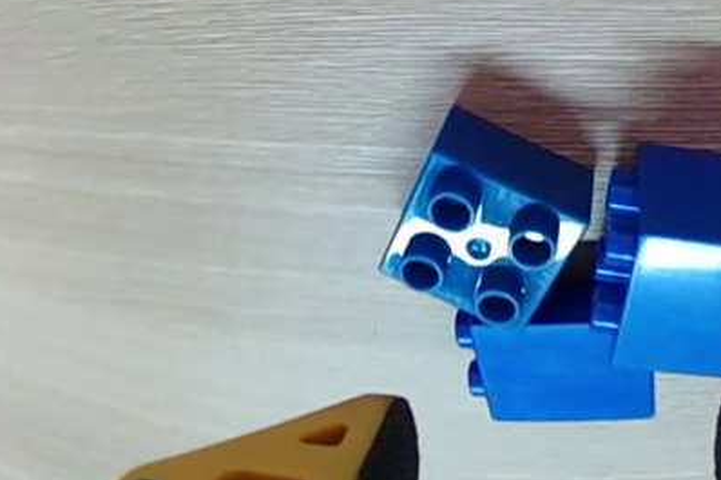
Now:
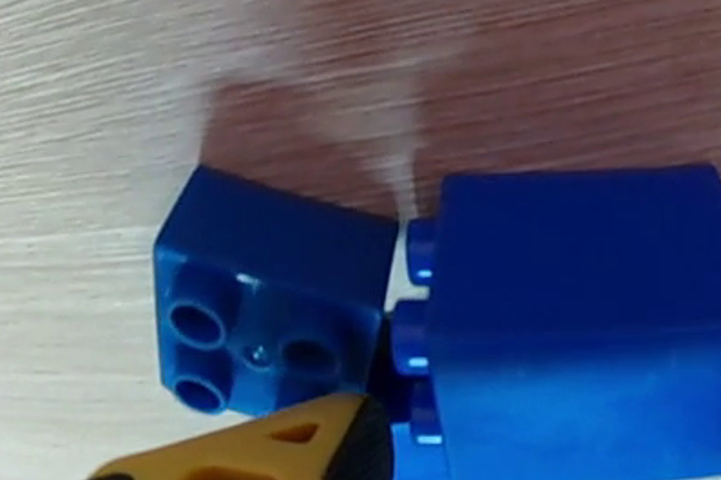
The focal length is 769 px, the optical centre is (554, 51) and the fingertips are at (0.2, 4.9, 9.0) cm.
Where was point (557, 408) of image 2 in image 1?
[700, 305]
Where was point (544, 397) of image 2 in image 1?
[698, 288]
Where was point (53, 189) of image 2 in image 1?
[307, 105]
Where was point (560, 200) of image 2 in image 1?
[717, 169]
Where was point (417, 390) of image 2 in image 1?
[599, 291]
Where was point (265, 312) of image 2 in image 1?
[505, 212]
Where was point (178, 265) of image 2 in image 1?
[445, 167]
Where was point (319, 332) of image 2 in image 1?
[541, 233]
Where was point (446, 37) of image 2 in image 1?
[663, 46]
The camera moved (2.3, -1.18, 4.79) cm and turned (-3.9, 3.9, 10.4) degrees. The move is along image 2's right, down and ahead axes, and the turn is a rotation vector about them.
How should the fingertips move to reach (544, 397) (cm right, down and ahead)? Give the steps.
Match in image 1: (698, 288)
Lens distortion: small
With the camera's turn undone = (698, 288) rotated by (3.9, -3.9, -10.4) degrees = (677, 205)
Parallax in y = 205 - 397 = -192 px
Pixels from centre = 205 - 51 = 154 px
Depth = (focal length · move down - pixels from centre · move ahead) / parallax = (769 · (-1.18) - 154 · 4.79) / (-192) = (-907.42 - 737.66) / (-192) = -1645.08 / (-192) = 8.6 cm
Right of the camera ≈ -0.1 cm
Down from the camera ≈ 4.2 cm
From the fingertips = (right, down, depth) - fingertips = (-0.1, 4.2, 8.6) - (0.2, 4.9, 9.0) = (-0.3, -0.7, -0.4) cm
Would closing now pinch that exact spot? yes
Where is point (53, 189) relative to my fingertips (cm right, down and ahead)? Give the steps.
Match in image 1: (307, 105)
Lens distortion: too large to triangulate
Depth ≈ 10.3 cm
Right of the camera ≈ -8.2 cm
Down from the camera ≈ 2.3 cm
From the fingertips = (right, down, depth) - fingertips = (-8.2, 2.3, 10.3) - (0.2, 4.9, 9.0) = (-8.4, -2.6, 1.3) cm
Would closing now pinch that exact spot? no
